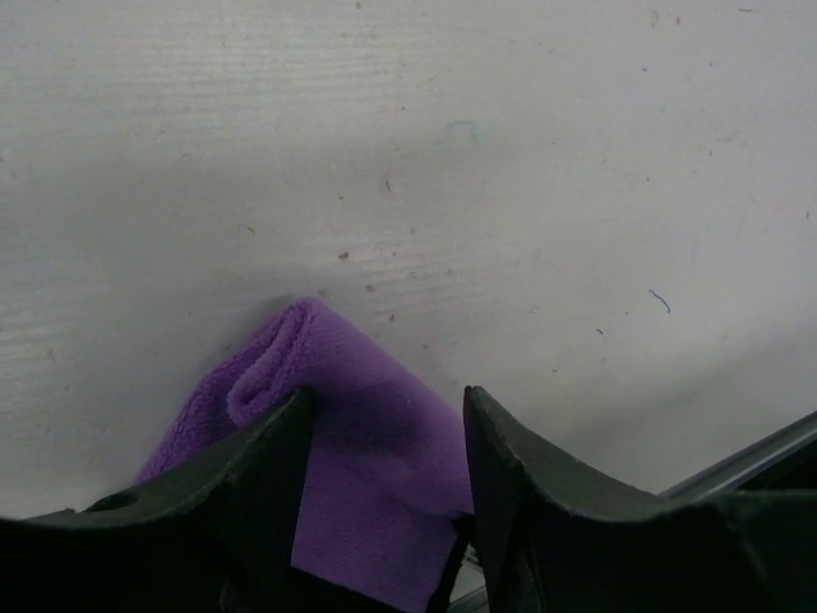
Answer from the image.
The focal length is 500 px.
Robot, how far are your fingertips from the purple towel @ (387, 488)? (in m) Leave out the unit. 0.06
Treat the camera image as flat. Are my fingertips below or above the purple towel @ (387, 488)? above
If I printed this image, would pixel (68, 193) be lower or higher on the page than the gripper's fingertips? higher
